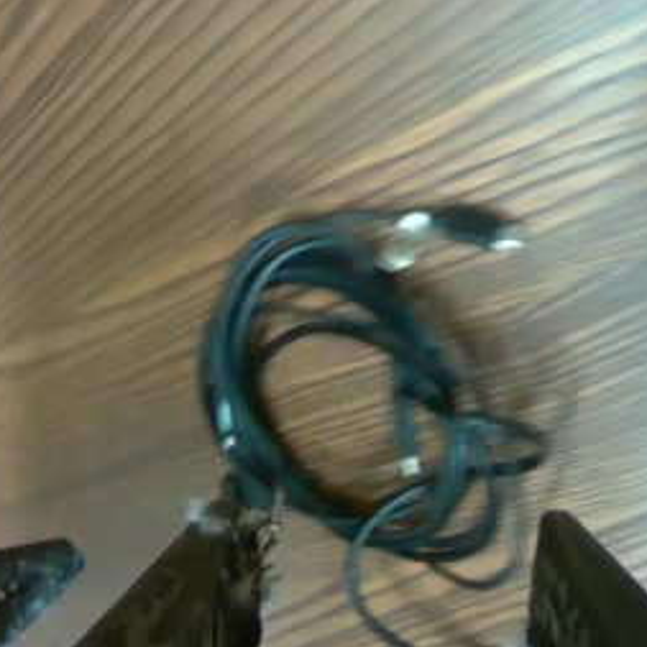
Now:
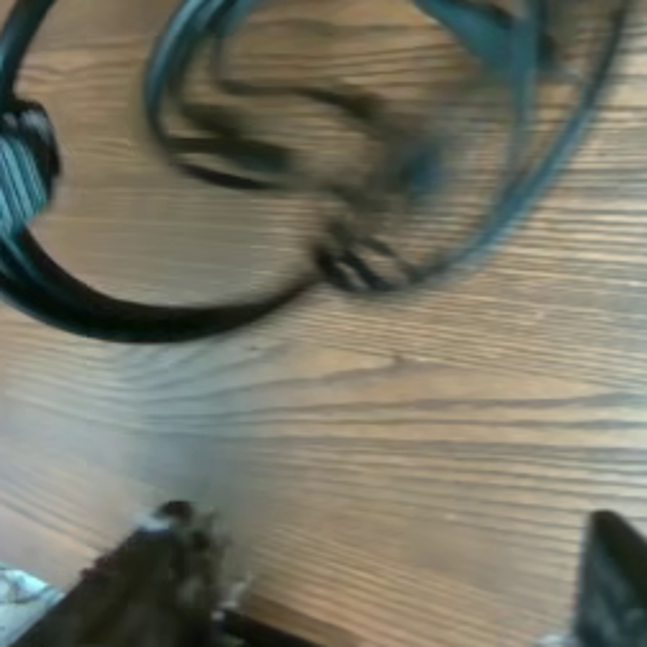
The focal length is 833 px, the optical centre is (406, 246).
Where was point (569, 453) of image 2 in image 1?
[337, 640]
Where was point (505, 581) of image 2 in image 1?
out of view
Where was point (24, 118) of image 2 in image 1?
moved
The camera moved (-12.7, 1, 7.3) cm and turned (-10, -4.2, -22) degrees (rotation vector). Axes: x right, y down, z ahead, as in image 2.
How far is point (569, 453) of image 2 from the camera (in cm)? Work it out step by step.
In image 1: (337, 640)
Lens distortion: small
Corrected for the turn = (337, 640) rotated by (10, 4.2, 22) degrees = (293, 436)
Shift in x = 293 − 569 = -276 px
Pixels from centre = 293 − 406 = -113 px
Depth = (focal length × move right − pixels from centre × move ahead) / shift = (833 × (-12.7) − (-113) × 7.3) / (-276) = (-10579.1 − (-824.9)) / (-276) = -9754.2 / (-276) = 35.3 cm
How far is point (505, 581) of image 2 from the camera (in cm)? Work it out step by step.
In image 1: out of view, so can't triangulate
Depth by eye ≈ 39.7 cm
